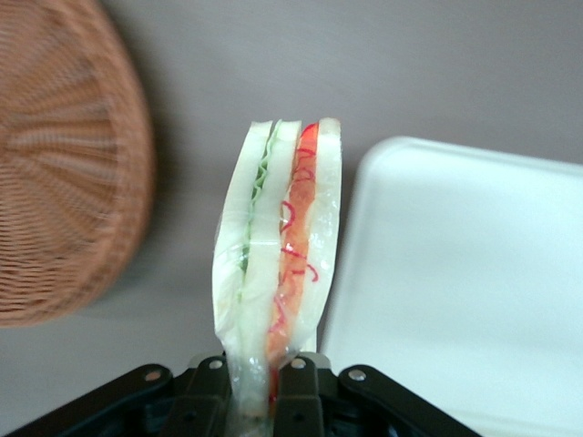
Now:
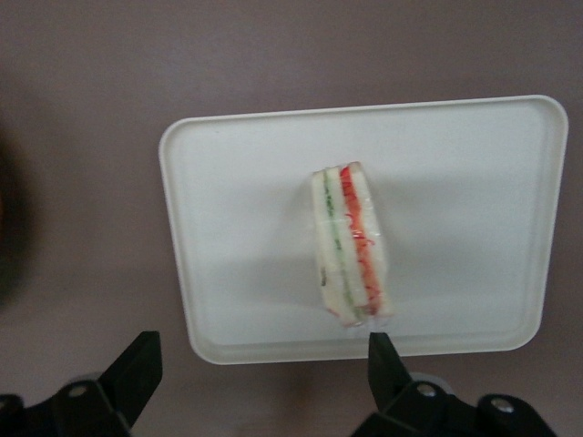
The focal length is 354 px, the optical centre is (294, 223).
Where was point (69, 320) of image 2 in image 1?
[182, 329]
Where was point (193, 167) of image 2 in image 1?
[394, 197]
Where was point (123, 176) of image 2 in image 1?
hidden
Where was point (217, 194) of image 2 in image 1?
[409, 232]
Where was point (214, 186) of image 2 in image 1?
[410, 223]
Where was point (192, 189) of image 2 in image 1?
[383, 221]
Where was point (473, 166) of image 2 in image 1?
out of view
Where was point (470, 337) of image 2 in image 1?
out of view
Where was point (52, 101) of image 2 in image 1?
[252, 79]
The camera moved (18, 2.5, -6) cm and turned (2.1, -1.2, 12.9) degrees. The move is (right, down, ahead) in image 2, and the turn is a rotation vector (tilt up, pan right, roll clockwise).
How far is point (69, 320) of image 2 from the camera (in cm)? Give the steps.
Match in image 1: (182, 329)
Lens distortion: small
Corrected for the turn = (182, 329) rotated by (-2.1, 1.2, -12.9) degrees = (217, 364)
Parallax in x = 217 − 69 = 148 px
Pixels from centre = 217 − 294 = -77 px
Depth = (focal length × move right − pixels from centre × move ahead) / parallax = (354 × 18 − (-77) × (-6)) / 148 = (6372 − 462) / 148 = 5910 / 148 = 39.9 cm
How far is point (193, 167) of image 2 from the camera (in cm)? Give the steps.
Match in image 1: (394, 197)
Lens distortion: small
Corrected for the turn = (394, 197) rotated by (-2.1, 1.2, -12.9) degrees = (395, 187)
Parallax in x = 395 − 193 = 202 px
Pixels from centre = 395 − 294 = 101 px
Depth = (focal length × move right − pixels from centre × move ahead) / parallax = (354 × 18 − 101 × (-6)) / 202 = (6372 − (-606)) / 202 = 6978 / 202 = 34.5 cm
